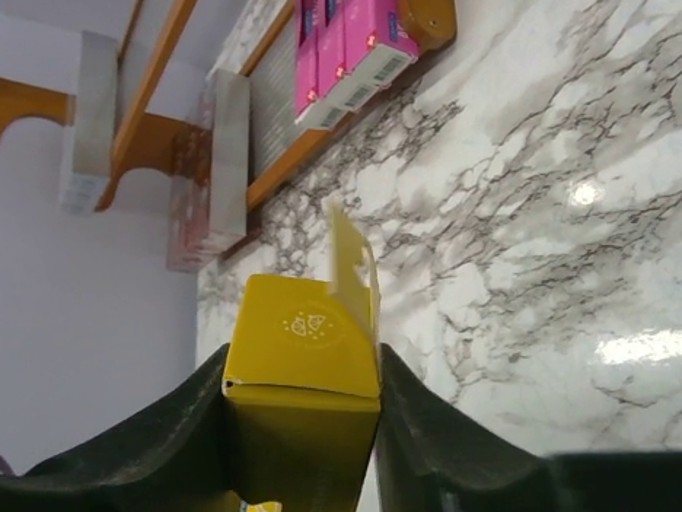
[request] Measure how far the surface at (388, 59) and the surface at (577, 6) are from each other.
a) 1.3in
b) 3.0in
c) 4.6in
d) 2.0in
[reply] c) 4.6in
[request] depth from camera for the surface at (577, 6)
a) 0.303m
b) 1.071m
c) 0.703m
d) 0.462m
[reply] a) 0.303m
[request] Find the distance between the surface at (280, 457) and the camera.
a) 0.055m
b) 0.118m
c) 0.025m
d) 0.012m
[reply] b) 0.118m
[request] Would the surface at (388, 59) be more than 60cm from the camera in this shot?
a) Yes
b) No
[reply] b) No
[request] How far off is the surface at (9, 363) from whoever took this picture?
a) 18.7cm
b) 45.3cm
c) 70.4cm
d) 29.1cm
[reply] c) 70.4cm
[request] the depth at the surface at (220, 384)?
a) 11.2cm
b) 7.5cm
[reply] a) 11.2cm
